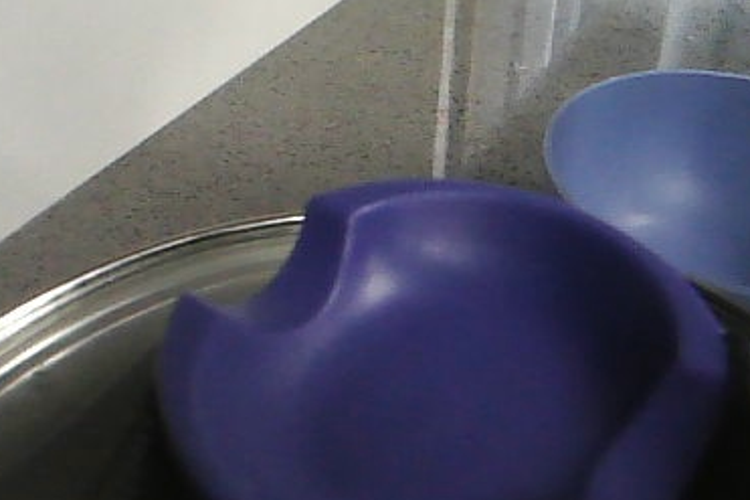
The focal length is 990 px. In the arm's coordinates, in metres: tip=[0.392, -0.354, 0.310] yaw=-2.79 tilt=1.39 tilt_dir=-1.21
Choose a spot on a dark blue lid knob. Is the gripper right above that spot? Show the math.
Dark blue lid knob: at (445, 381)
Going straight down, the gripper lands at: (452, 401)
Offset right in the picture ~ 0.000 m
Offset up in the picture ~ -0.006 m (measured in the arm's xy plane; from this camera angle, the point appears above the landing spot)
Picture right, in the arm's axes = (cos(yaw), sin(yaw)) = (cos(-2.79), sin(-2.79)) = (-0.939, -0.344)
Picture up, in the arm's axes = (-sin(yaw), cos(yaw)) = (0.344, -0.939)
Move = offset right * picture right + offset up * picture up = 0.000 * (-0.939, -0.344) + (-0.006) * (0.344, -0.939) = (-0.002, 0.006) m
Goal = tip + move = (0.392, -0.354) + (-0.002, 0.006) = (0.390, -0.348) m
Distance to move = sqrt((-0.002)**2 + 0.006**2) = 0.006 m
Lined up (within 0.02 m)? 0.006 < 0.02, so yes
